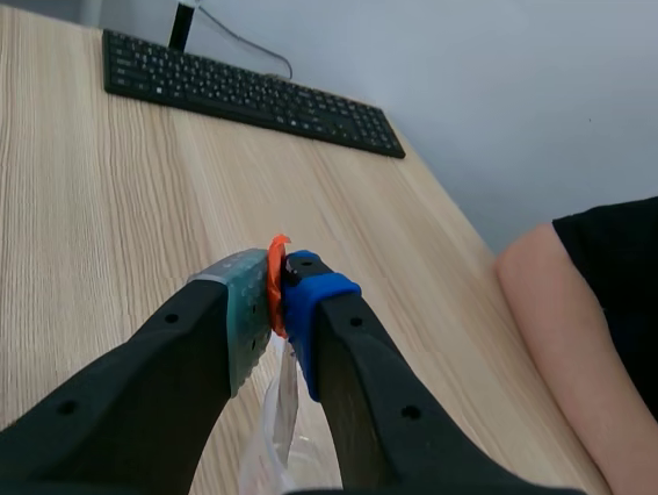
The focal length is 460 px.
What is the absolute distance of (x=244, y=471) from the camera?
0.876ft

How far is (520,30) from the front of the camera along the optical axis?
676 millimetres

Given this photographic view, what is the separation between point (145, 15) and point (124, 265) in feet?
2.26

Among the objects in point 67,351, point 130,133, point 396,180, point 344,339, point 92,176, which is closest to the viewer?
point 344,339

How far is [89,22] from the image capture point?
32.89 inches

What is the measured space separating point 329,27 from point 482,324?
547 millimetres

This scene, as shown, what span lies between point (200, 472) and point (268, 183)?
1.011ft

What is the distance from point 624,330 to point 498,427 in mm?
240

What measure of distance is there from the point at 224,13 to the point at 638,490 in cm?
86.5

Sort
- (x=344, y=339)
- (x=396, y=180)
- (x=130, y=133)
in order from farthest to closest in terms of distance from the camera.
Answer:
1. (x=396, y=180)
2. (x=130, y=133)
3. (x=344, y=339)

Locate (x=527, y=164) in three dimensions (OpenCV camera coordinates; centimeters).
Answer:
(33.2, -13.9, 76.7)

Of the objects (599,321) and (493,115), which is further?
(493,115)

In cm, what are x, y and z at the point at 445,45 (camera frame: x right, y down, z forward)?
(18.2, -31.5, 71.7)

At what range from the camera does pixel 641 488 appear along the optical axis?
1.216ft

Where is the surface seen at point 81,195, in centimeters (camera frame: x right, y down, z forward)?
(-19.9, -4.2, 36.0)

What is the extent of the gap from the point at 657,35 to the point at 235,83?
1.896ft

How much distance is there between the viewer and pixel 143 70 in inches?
19.97

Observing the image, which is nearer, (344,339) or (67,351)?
(344,339)

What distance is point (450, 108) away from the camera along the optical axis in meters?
0.76

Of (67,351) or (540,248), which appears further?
(540,248)

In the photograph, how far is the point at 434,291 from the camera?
1.610ft

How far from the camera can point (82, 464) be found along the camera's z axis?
57 mm

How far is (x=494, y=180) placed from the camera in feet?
2.62
